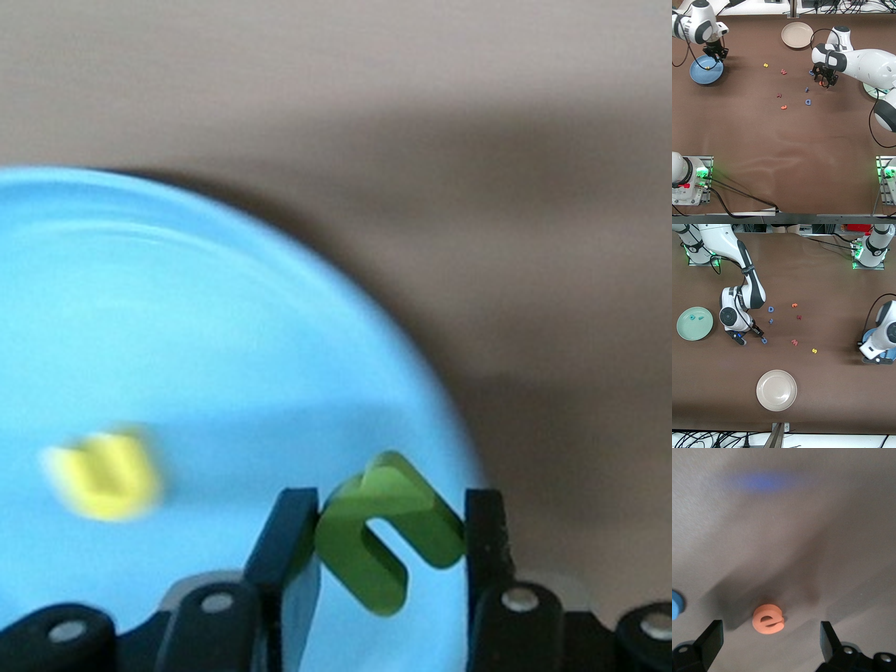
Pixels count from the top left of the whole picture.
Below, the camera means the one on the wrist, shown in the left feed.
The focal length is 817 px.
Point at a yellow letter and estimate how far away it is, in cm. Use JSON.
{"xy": [106, 471], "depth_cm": 21.6}
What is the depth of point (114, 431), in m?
0.215
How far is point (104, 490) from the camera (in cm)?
21.6
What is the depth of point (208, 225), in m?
0.190
